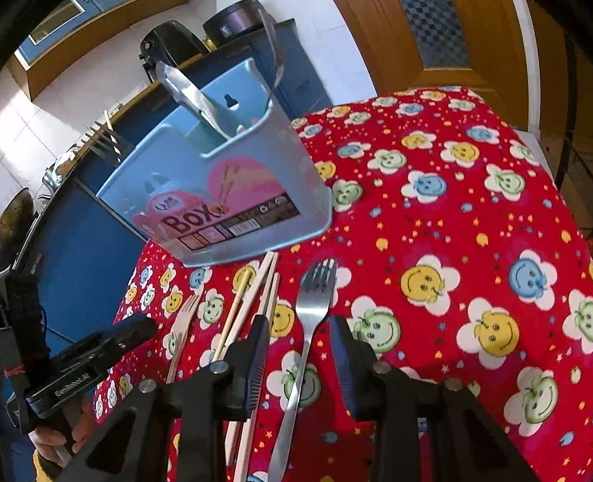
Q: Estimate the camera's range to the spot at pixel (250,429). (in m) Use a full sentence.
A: From the lens, the spot at pixel (250,429) is about 0.123 m away.
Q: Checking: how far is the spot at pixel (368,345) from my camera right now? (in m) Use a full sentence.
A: The distance from the camera to the spot at pixel (368,345) is 0.093 m.
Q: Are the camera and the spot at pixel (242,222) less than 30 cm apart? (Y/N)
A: Y
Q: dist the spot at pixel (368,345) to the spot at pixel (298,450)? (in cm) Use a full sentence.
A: The distance separating the spot at pixel (368,345) and the spot at pixel (298,450) is roughly 8.6 cm.
